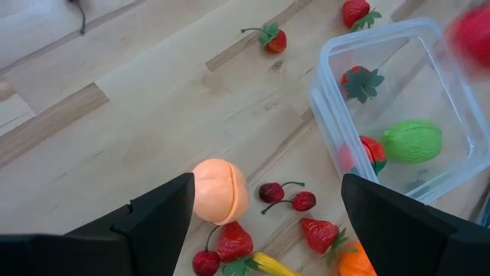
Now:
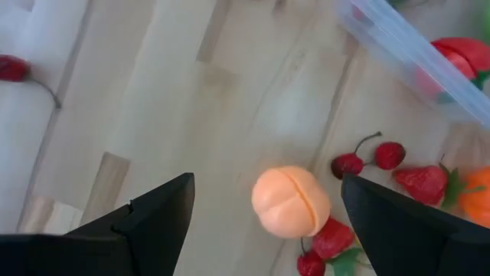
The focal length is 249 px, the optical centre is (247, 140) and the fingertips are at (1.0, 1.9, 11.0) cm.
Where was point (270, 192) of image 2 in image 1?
[210, 169]
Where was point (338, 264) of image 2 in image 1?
[230, 267]
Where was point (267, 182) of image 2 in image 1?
[211, 163]
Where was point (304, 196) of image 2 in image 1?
[234, 184]
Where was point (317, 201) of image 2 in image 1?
[241, 194]
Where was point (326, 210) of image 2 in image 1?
[243, 207]
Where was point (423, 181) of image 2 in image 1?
[320, 228]
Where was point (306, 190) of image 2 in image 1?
[237, 181]
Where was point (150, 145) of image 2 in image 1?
[133, 97]
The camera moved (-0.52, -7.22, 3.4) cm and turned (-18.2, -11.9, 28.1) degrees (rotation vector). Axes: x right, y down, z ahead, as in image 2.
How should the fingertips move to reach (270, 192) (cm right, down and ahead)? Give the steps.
Same point in image 1: (210, 169)
Lens distortion: small
Without the rotation = (210, 169) rotated by (18.2, 11.9, -28.1) degrees = (259, 94)
Disparity in y = 94 − 192 = -98 px
Pixels from centre = 94 − 140 = -46 px
Depth = (focal length × move down − pixels from centre × move ahead) / disparity = (249 × (-7.22) − (-46) × 3.4) / (-98) = (-1797.78 − (-156.4)) / (-98) = -1641.38 / (-98) = 16.7 cm
Right of the camera = (x − centre x) × depth / focal length = (270 − 247) × 16.7 / 249 = 1.5 cm
Down from the camera = (y − centre y) × depth / focal length = (192 − 140) × 16.7 / 249 = 3.5 cm
From the fingertips = (right, down, depth) − fingertips = (1.5, 3.5, 16.7) − (1.0, 1.9, 11.0) = (0.5, 1.6, 5.7) cm
Between the fingers? no
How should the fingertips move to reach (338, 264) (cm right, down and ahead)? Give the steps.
Same point in image 1: (230, 267)
Lens distortion: small
Without the rotation = (230, 267) rotated by (18.2, 11.9, -28.1) degrees = (319, 165)
Disparity in y = 165 − 264 = -99 px
Pixels from centre = 165 − 140 = 25 px
Depth = (focal length × move down − pixels from centre × move ahead) / disparity = (249 × (-7.22) − 25 × 3.4) / (-99) = (-1797.78 − 85) / (-99) = -1882.78 / (-99) = 19.0 cm
Right of the camera ≈ 7.1 cm
Down from the camera ≈ 9.5 cm
From the fingertips = (right, down, depth) − fingertips = (7.1, 9.5, 19.0) − (1.0, 1.9, 11.0) = (6.1, 7.6, 8.0) cm
Between the fingers? no
